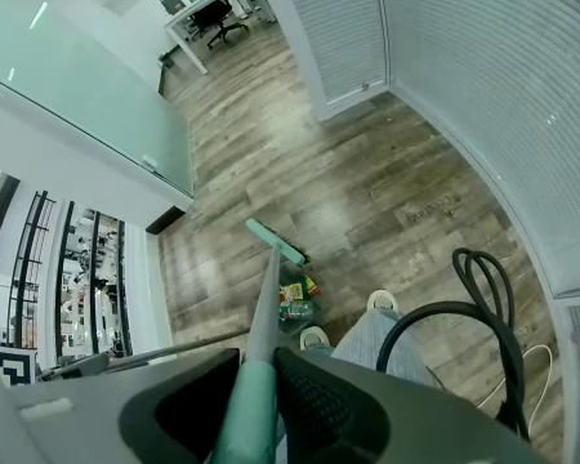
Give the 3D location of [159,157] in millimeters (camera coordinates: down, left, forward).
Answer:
(-449, 729, 950)

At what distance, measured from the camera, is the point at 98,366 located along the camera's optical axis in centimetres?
16.0

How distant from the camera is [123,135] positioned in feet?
2.375

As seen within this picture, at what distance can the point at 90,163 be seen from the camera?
59.2 cm

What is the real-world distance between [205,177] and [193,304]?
0.791 meters

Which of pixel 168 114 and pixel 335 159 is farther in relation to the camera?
pixel 168 114

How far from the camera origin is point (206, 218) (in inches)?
41.12

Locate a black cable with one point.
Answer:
(478, 308)

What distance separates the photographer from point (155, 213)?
3.364 ft

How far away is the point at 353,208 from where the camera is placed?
804 millimetres

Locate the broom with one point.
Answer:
(244, 450)

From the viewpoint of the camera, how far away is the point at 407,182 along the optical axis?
76.9 cm

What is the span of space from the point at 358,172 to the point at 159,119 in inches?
51.43

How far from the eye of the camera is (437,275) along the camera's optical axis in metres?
0.621

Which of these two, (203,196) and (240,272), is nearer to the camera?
(240,272)

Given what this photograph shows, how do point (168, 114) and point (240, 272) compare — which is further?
point (168, 114)

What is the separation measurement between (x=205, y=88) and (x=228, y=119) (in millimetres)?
860

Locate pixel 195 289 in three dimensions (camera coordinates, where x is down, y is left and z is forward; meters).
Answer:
(0.295, 0.492, 0.912)

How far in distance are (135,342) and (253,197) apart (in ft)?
3.477
